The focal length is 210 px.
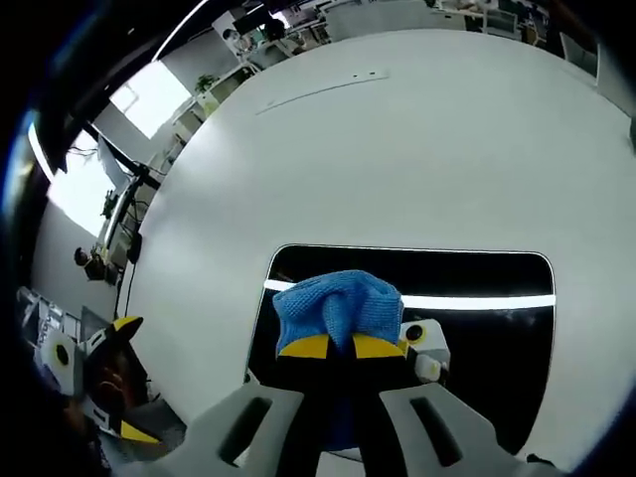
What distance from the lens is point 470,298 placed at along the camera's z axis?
108mm

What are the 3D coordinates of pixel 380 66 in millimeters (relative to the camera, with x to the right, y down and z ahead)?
(105, -361, 305)

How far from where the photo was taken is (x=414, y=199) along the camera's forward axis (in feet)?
0.523

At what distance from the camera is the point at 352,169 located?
200mm

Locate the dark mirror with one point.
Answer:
(477, 348)

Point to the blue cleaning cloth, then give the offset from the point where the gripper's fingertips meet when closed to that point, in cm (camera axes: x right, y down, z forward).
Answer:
(338, 307), offset (-0.6, -2.1, -2.3)

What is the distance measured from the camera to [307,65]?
48.2cm

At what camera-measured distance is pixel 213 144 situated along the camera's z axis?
1.402 feet

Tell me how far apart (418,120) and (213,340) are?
335 millimetres

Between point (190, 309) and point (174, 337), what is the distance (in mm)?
58

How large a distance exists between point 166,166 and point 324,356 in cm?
531.8

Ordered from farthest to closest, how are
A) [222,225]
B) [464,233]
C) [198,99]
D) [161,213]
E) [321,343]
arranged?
[198,99]
[161,213]
[222,225]
[464,233]
[321,343]

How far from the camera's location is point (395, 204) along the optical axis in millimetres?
165

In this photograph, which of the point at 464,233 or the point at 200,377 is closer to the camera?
the point at 464,233

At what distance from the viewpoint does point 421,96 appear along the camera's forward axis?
0.216 metres

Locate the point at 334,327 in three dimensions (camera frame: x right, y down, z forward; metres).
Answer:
(0.003, 0.045, 0.102)

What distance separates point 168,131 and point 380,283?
5455 millimetres

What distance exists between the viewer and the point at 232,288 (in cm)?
19.5

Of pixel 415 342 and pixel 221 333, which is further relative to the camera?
pixel 221 333
